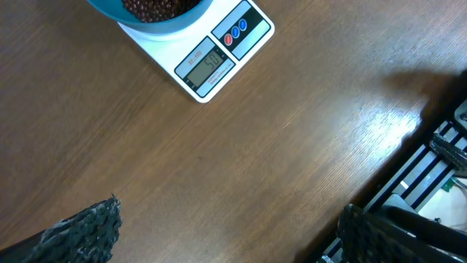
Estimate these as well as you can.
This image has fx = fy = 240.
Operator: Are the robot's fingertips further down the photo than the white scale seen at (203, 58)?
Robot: yes
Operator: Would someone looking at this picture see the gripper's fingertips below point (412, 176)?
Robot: yes
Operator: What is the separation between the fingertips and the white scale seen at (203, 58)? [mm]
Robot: about 270 millimetres
